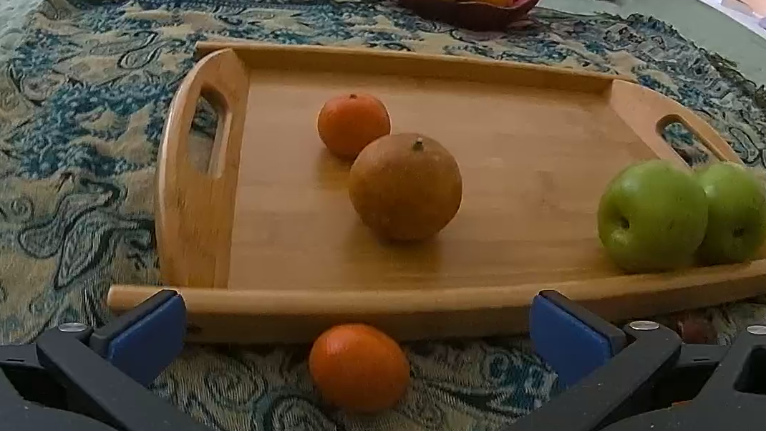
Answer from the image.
gripper opening for the orange at x=358, y=367: 34 millimeters
larger camera distance the orange at x=358, y=367 or the green fruit at x=652, y=208: the green fruit
the wooden tray at x=266, y=250 range from camera: 235 millimeters
